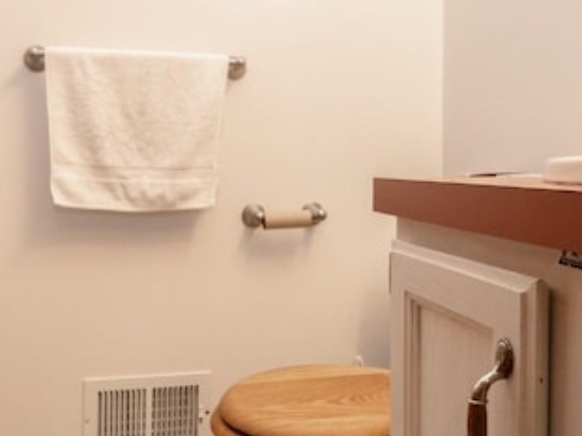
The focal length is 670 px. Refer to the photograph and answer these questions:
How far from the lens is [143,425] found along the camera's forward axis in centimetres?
160

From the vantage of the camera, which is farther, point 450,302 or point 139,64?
point 139,64

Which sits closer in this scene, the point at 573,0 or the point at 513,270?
the point at 513,270

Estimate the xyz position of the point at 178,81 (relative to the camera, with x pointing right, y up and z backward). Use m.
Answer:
(-0.26, 0.31, -1.52)

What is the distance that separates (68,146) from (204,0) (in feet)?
1.55

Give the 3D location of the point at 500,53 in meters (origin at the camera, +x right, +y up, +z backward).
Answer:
(0.46, 0.36, -1.47)

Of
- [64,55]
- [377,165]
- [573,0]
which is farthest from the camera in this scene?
[377,165]

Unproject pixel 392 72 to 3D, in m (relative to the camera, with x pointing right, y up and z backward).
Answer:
(0.26, 0.38, -1.72)

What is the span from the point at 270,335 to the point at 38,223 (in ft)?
1.99

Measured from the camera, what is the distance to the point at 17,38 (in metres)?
1.48

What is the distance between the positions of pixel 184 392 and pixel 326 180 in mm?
617

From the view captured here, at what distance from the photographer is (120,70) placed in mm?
1477

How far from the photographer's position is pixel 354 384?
4.02ft

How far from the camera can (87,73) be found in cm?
146

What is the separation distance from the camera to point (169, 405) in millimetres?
1612

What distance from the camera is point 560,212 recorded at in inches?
18.7

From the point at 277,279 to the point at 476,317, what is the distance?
1100 millimetres

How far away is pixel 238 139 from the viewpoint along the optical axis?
1.63 m

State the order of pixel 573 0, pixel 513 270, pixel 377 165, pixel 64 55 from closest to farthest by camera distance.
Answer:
pixel 513 270 < pixel 573 0 < pixel 64 55 < pixel 377 165

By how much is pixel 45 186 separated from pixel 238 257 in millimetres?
476

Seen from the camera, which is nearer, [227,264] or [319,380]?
[319,380]

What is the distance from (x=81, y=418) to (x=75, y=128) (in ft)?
2.18

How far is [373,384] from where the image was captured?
4.02ft
